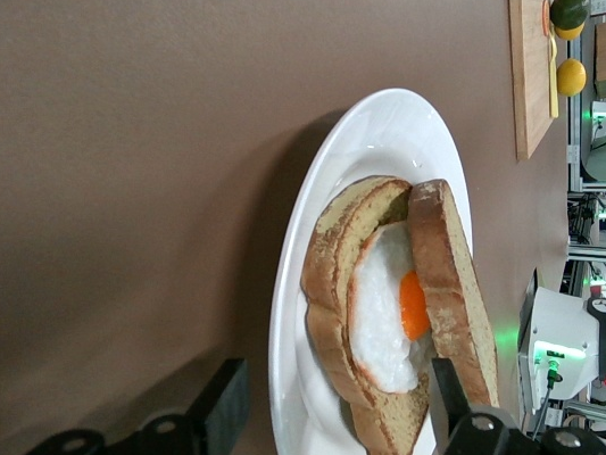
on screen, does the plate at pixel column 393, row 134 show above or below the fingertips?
above
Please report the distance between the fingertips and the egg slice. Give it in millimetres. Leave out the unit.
57
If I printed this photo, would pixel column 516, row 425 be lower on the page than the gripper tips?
yes
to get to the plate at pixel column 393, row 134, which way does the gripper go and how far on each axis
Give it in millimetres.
right: 25, up: 97, forward: 89
